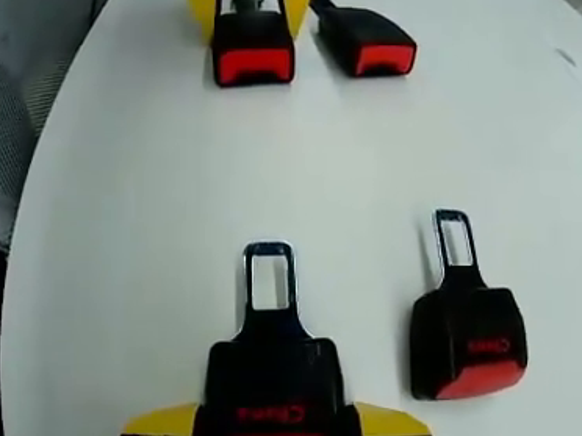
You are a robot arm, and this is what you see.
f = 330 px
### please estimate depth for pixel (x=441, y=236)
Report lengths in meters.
about 0.156 m

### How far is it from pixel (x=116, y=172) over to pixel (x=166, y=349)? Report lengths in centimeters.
about 10.4 cm

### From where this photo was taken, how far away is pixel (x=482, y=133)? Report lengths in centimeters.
about 21.2 cm

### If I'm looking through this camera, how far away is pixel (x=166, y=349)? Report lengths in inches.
about 4.9 in

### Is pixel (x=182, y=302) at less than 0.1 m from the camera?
no

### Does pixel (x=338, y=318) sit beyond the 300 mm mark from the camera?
no

